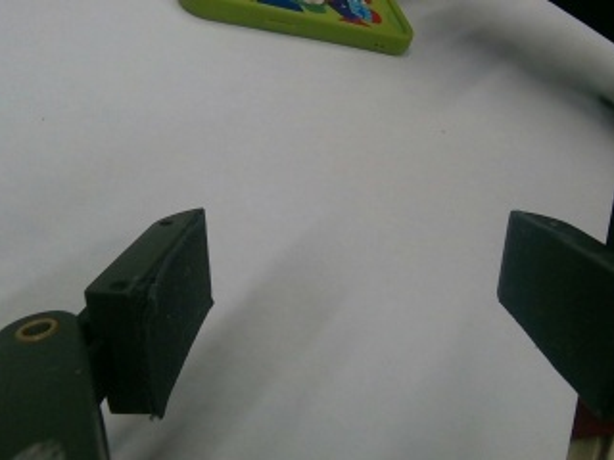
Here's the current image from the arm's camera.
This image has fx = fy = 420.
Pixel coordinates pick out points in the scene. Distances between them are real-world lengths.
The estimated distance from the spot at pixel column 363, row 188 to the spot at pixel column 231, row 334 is 10 cm.
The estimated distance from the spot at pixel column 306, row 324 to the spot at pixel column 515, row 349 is 9 cm.
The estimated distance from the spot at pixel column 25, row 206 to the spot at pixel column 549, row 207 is 26 cm.
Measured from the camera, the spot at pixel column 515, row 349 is 17 cm away.
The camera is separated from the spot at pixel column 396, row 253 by 18 cm.
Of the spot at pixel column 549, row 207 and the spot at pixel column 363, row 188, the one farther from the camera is the spot at pixel column 549, row 207.
